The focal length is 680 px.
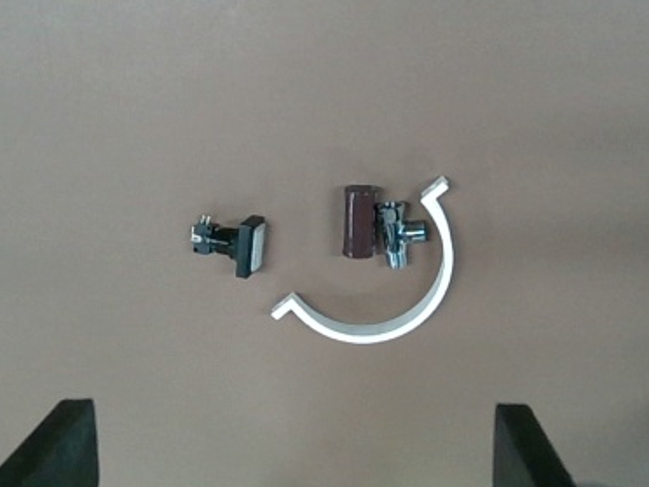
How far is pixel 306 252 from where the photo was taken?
0.63 meters

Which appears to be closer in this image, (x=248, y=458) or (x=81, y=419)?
(x=81, y=419)

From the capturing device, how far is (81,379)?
686 millimetres

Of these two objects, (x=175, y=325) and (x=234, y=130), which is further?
(x=175, y=325)

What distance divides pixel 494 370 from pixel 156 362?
0.33 meters

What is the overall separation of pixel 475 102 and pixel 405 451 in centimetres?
34.6

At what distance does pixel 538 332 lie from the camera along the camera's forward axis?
2.071 ft

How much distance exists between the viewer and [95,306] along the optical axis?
0.66 meters

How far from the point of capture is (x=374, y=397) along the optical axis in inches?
26.19

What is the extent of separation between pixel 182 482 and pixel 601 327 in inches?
17.36

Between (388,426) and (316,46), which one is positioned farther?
(388,426)

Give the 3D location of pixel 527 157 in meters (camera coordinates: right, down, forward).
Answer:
(0.177, -0.075, 0.583)

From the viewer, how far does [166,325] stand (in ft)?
2.17

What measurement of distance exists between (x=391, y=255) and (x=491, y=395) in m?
0.17

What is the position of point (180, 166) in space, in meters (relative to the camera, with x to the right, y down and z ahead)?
(-0.130, -0.070, 0.611)

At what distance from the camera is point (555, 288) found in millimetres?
617

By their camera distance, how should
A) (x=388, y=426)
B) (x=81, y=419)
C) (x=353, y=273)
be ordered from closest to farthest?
(x=81, y=419) < (x=353, y=273) < (x=388, y=426)

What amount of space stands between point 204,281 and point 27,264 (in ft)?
0.57

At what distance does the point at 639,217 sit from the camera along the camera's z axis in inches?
23.26

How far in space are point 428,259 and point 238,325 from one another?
0.19 metres

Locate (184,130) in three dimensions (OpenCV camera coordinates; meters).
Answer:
(-0.125, -0.102, 0.601)

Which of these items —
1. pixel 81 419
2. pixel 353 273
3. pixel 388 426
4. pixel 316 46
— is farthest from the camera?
pixel 388 426

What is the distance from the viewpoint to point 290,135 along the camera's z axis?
59.4 centimetres
